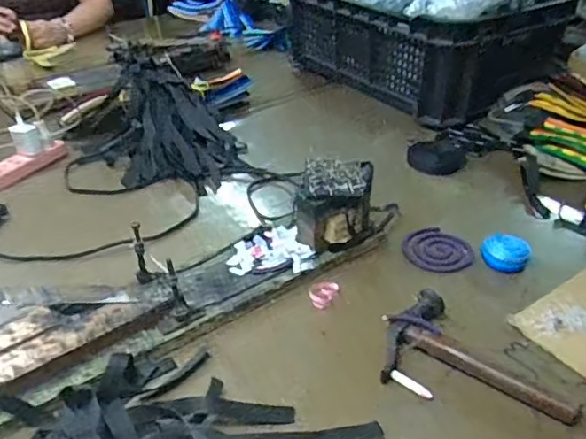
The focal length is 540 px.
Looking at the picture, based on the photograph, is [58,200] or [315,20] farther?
[315,20]

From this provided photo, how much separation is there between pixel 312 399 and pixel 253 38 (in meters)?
1.334

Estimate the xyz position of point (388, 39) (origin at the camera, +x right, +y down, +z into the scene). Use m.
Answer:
(0.187, -0.350, 1.074)

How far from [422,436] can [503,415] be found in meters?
0.079

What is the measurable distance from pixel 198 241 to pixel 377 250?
0.777ft

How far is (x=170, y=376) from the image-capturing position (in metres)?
0.526

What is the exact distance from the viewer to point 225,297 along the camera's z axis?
59.8cm

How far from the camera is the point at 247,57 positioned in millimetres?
1629

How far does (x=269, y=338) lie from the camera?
56.7 cm

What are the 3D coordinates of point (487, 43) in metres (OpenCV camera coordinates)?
(0.350, -0.315, 0.988)

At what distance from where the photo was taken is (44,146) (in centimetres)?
93.1

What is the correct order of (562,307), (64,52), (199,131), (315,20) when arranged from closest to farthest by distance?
1. (562,307)
2. (199,131)
3. (315,20)
4. (64,52)

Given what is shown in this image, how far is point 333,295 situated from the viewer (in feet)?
2.043

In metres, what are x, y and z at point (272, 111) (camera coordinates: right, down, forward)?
(-0.044, -0.229, 1.176)

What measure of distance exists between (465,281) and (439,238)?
85mm

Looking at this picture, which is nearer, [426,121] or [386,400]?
[386,400]

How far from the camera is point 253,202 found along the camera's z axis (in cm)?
80.2

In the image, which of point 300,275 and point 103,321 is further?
point 300,275

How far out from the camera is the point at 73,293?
573 mm

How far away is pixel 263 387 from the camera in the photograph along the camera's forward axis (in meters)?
0.515

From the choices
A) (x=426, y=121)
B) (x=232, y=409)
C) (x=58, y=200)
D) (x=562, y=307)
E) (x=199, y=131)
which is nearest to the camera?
(x=232, y=409)

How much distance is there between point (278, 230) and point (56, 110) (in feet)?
2.206

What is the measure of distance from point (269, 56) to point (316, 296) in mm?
1134
